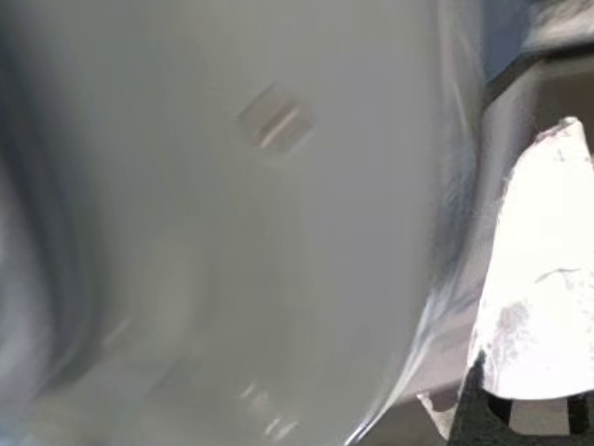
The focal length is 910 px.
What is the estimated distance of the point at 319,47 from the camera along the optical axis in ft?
0.363

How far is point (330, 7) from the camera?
10.5 cm

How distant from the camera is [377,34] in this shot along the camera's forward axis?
10.4cm

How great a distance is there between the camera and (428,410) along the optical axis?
0.485 metres

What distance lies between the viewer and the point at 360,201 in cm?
13.1
